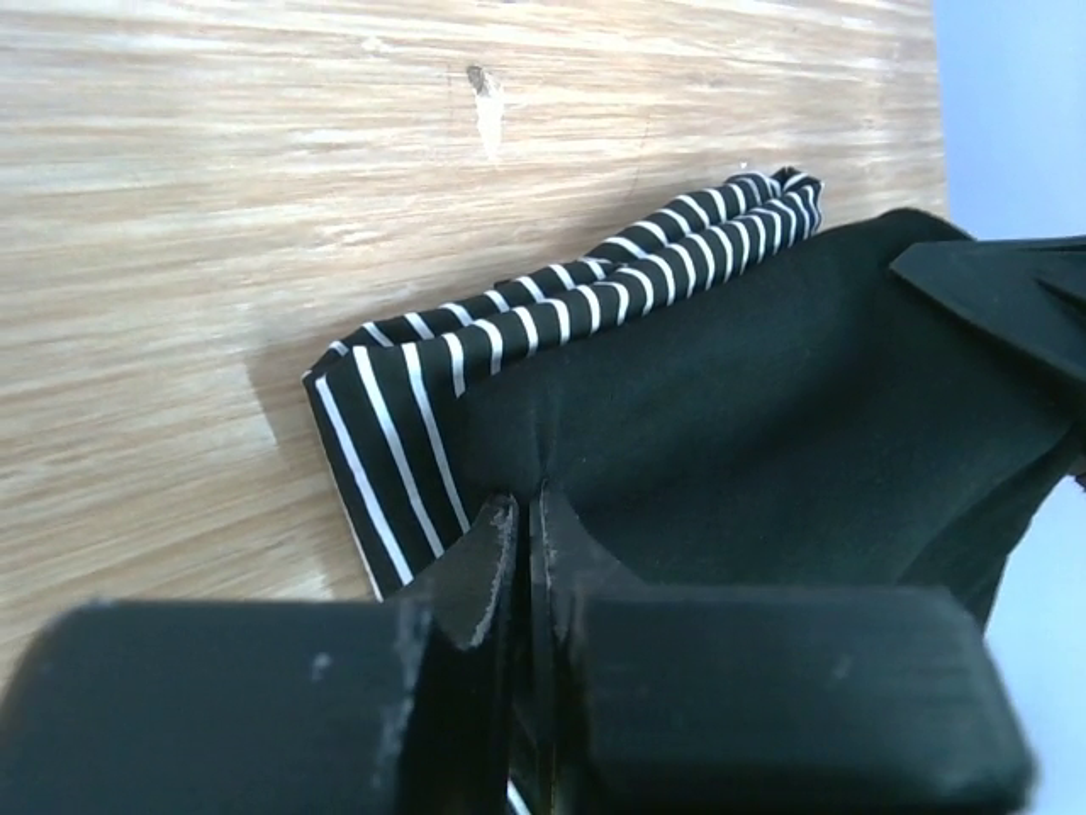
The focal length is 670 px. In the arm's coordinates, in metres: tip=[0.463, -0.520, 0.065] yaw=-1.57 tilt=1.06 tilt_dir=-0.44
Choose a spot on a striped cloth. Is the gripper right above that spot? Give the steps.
Striped cloth: pixel (382, 389)
Where the gripper would land: (441, 482)
Error right in the picture ≈ -0.029 m
Error up in the picture ≈ 0.023 m
Picture right, in the arm's axes = (cos(yaw), sin(yaw)) = (cos(-1.57), sin(-1.57)) = (0.001, -1.000)
Picture up, in the arm's axes = (-sin(yaw), cos(yaw)) = (1.000, 0.001)
Move = error right × picture right + error up × picture up = -0.029 × (0.001, -1.000) + 0.023 × (1.000, 0.001) = (0.023, 0.029) m
New position = tip + move = (0.463, -0.520) + (0.023, 0.029) = (0.486, -0.491) m
Length of the move = √(0.023² + 0.029²) = 0.037 m
Lined up (within 0.02 m)? 0.037 ≥ 0.02, so no
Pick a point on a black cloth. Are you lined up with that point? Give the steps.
Black cloth: pixel (805, 425)
Where the gripper would land: (441, 482)
Error right in the picture ≈ 0.078 m
Error up in the picture ≈ 0.016 m
Picture right, in the arm's axes = (cos(yaw), sin(yaw)) = (cos(-1.57), sin(-1.57)) = (0.001, -1.000)
Picture up, in the arm's axes = (-sin(yaw), cos(yaw)) = (1.000, 0.001)
Move = error right × picture right + error up × picture up = 0.078 × (0.001, -1.000) + 0.016 × (1.000, 0.001) = (0.016, -0.078) m
New position = tip + move = (0.463, -0.520) + (0.016, -0.078) = (0.479, -0.598) m
Length of the move = √(0.016² + (-0.078)²) = 0.080 m
Lined up (within 0.02 m)? 0.080 ≥ 0.02, so no
